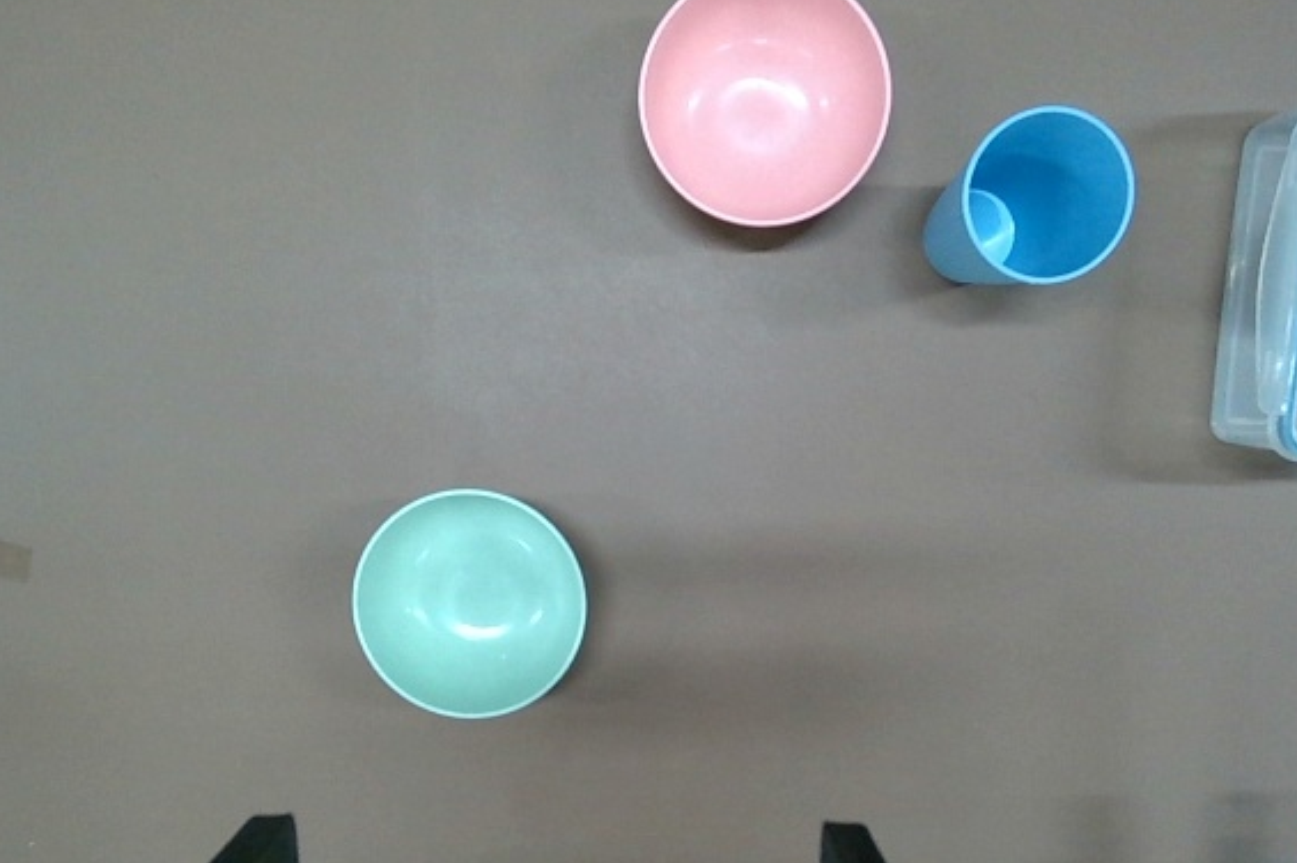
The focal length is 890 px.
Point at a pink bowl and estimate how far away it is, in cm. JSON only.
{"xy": [765, 72], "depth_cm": 50.8}
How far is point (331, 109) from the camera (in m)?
0.528
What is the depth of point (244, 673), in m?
0.576
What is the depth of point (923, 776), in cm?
57.6
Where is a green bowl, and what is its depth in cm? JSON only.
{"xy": [469, 584], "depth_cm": 56.2}
